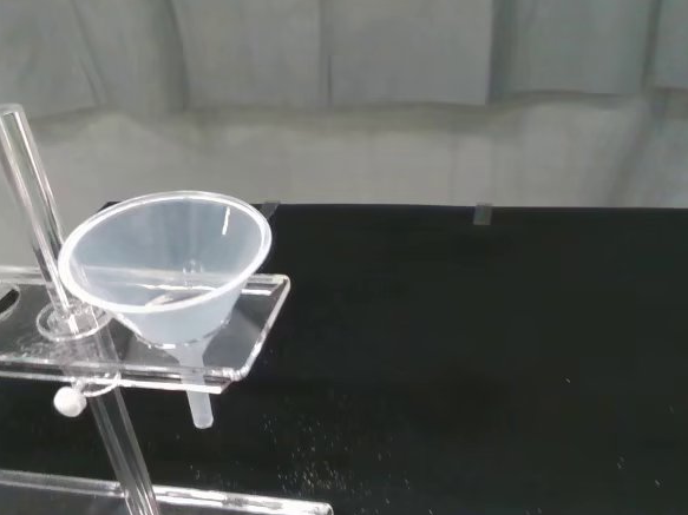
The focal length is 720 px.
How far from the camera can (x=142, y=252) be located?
0.341 m

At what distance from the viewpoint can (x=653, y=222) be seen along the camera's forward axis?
2.421 ft

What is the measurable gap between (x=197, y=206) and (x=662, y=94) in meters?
0.913

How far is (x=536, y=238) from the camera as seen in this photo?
73.0 centimetres

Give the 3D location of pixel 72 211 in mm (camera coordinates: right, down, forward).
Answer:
(-540, -92, 1440)

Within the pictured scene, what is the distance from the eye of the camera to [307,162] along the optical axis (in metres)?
1.255

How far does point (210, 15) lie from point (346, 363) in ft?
2.385

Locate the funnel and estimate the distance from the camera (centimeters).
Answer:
[170, 270], 34.6 centimeters

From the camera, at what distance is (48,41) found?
118.8 cm

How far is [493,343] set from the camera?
0.593 metres

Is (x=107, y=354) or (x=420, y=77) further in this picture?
(x=420, y=77)

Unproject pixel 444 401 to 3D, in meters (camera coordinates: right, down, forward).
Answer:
(0.075, 0.108, 0.539)

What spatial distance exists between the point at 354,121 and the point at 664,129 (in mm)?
469

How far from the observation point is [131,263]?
1.109 ft

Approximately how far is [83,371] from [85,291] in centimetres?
4.5

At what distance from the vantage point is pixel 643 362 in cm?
55.9

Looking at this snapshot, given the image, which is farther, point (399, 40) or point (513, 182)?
point (513, 182)

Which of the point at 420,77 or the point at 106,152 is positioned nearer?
the point at 420,77
